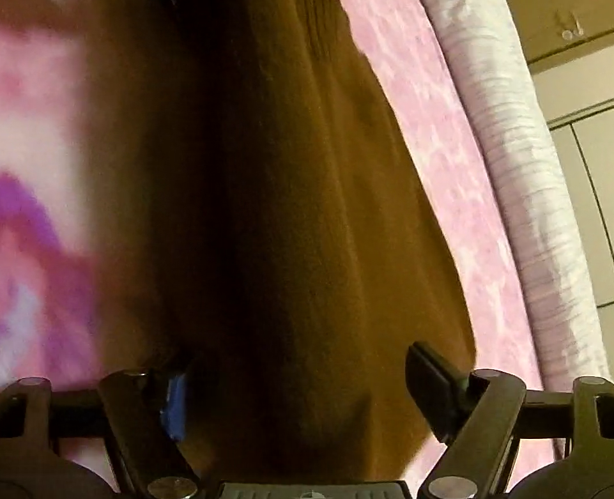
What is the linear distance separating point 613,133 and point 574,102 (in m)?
0.214

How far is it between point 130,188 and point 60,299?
1.70 inches

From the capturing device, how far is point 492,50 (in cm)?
74.3

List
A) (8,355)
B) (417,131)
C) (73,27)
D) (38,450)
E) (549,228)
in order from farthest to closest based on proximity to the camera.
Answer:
(549,228)
(417,131)
(73,27)
(8,355)
(38,450)

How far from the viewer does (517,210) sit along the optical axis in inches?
28.29

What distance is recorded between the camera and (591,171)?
166.0cm

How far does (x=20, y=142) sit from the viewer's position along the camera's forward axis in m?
0.108

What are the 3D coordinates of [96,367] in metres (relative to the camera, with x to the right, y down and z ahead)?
(-0.055, 0.031, 0.112)

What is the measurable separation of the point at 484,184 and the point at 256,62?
63.2 cm

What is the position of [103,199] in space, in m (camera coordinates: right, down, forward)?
(-0.059, -0.014, 0.129)

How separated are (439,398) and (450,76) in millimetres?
772

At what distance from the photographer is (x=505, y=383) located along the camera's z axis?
89 mm

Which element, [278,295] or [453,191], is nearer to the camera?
[278,295]

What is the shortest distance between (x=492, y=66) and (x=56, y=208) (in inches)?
31.30

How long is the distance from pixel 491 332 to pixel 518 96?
0.480 meters

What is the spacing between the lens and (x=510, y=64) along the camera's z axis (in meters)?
0.774

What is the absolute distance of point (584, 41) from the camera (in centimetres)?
165.1

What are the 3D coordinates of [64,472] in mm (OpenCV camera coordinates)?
(-36, 33, 58)

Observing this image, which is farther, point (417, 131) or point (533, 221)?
point (533, 221)

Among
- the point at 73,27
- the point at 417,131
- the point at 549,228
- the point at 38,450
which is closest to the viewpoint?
the point at 38,450

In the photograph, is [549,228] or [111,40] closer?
[111,40]

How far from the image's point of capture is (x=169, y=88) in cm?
16.3

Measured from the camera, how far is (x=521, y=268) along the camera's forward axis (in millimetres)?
717
